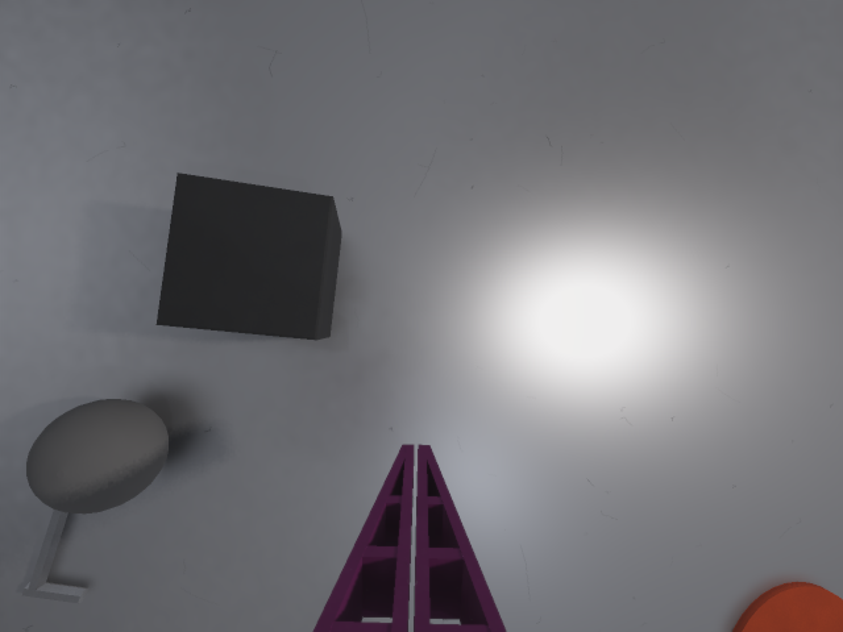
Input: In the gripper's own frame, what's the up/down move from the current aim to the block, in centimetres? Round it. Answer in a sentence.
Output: Nudge it 6 cm up.
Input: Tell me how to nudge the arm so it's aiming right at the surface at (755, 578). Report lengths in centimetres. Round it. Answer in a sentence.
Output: Correction is 20 cm right and 13 cm down.
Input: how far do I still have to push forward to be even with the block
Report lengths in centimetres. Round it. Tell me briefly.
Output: Approx. 3 cm.
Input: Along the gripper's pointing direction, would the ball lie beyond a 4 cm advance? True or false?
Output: false
